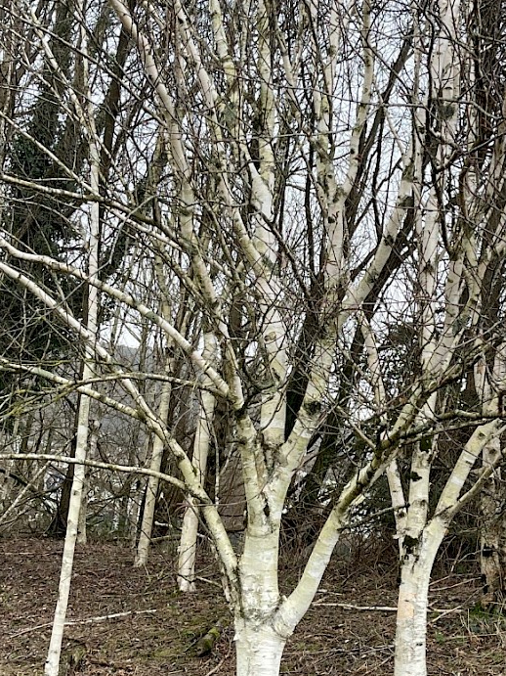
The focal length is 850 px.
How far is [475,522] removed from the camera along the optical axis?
846cm

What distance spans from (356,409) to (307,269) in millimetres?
959

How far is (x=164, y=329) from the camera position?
16.1 ft

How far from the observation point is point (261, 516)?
5022 mm

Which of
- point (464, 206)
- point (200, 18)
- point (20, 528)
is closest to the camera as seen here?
point (464, 206)

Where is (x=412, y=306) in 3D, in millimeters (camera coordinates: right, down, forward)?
(1054, -206, 5571)

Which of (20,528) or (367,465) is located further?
(20,528)

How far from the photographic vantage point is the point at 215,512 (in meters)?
5.14

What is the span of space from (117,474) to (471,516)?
7.64 meters

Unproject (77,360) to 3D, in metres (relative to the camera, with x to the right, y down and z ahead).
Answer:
(-1.05, 0.13, 5.20)

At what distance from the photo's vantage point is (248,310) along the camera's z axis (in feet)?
15.8

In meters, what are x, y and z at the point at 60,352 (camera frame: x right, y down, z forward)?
(-2.51, 0.19, 11.32)

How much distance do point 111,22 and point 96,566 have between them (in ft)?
22.4

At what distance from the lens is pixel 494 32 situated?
4896 mm

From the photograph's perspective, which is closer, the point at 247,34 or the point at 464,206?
the point at 464,206

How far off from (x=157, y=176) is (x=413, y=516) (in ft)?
17.4

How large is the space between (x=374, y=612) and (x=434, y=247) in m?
4.05

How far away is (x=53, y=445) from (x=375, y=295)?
8935 millimetres

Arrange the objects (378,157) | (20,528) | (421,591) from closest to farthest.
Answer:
(421,591) → (378,157) → (20,528)

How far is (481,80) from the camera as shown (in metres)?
4.90

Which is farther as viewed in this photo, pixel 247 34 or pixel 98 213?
pixel 98 213

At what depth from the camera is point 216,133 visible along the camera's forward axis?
4.71 metres

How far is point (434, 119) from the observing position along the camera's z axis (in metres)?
5.37
